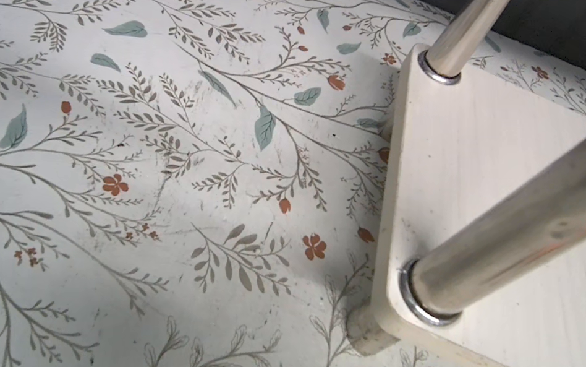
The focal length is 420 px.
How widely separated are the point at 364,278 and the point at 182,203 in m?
0.121

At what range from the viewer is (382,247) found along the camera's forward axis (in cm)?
21.2

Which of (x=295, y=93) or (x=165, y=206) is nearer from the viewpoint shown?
(x=165, y=206)

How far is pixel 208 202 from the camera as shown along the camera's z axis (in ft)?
0.840

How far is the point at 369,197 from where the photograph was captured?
30.4 centimetres

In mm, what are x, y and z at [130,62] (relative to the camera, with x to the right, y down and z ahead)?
(-121, -84, 294)

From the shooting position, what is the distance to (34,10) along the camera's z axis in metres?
0.287

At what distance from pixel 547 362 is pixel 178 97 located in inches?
9.90

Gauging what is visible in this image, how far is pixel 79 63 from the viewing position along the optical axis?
10.88 inches

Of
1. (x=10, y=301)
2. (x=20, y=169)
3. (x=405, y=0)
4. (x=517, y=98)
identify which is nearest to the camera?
(x=10, y=301)

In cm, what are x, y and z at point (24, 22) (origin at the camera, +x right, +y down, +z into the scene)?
(-19.6, -10.9, 27.8)

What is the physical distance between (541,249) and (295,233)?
0.478ft

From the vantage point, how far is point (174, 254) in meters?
0.231

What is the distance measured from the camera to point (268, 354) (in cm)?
22.3

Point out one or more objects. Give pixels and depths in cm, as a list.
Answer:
- shelf (484, 163): 26.0 cm

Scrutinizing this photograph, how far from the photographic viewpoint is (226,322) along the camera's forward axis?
0.731 ft

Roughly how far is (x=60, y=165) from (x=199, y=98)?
0.351 ft

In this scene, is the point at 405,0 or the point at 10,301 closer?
the point at 10,301
